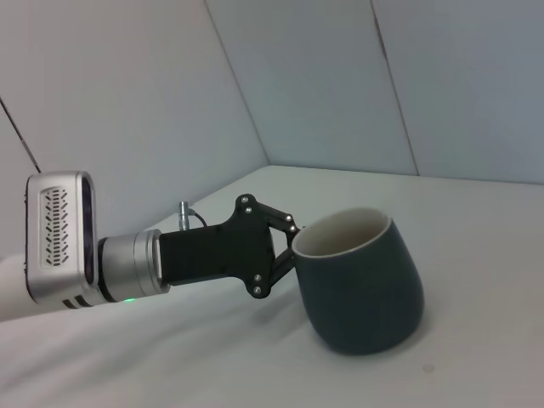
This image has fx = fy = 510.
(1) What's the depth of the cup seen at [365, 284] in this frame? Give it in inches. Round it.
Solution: 15 in.
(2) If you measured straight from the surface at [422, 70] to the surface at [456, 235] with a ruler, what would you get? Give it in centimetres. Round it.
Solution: 19 cm.
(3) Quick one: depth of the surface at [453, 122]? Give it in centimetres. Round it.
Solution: 59 cm.
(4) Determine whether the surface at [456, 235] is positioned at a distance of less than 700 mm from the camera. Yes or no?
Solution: Yes.
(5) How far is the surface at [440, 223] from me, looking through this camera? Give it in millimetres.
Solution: 547 mm.
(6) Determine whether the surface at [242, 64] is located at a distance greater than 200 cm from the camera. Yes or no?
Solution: No.
